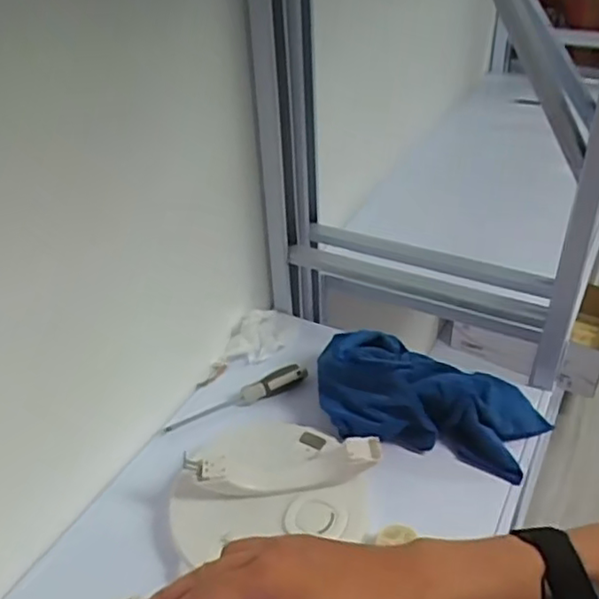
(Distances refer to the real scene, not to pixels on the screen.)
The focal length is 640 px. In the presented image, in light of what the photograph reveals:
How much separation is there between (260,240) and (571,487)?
5.030 ft

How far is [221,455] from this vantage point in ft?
2.186

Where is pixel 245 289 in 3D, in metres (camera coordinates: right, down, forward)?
(-0.077, -0.015, 0.926)

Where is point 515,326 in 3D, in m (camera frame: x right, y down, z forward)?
(0.308, 0.039, 0.916)

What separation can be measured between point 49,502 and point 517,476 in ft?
2.099

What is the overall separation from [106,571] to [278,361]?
0.344 m

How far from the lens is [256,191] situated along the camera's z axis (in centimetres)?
87.4

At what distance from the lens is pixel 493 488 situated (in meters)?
0.706

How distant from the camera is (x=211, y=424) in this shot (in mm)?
780

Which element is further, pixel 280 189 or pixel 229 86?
pixel 280 189

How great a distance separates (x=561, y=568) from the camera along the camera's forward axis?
379 millimetres

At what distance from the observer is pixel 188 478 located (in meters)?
0.657

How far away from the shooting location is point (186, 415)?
807 mm

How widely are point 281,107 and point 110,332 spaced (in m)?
0.386

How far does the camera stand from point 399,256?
0.931 meters

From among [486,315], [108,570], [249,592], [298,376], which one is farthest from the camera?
[486,315]

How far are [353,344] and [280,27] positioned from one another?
15.51 inches

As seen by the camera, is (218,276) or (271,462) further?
(218,276)

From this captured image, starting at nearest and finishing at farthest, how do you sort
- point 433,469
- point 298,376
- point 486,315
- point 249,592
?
point 249,592
point 433,469
point 298,376
point 486,315

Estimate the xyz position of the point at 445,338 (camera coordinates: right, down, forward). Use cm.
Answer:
(51.2, 13.5, 225.6)

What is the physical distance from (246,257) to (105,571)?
44.5cm

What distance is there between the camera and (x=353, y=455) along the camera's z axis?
67.0cm

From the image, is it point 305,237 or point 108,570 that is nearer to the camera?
point 108,570
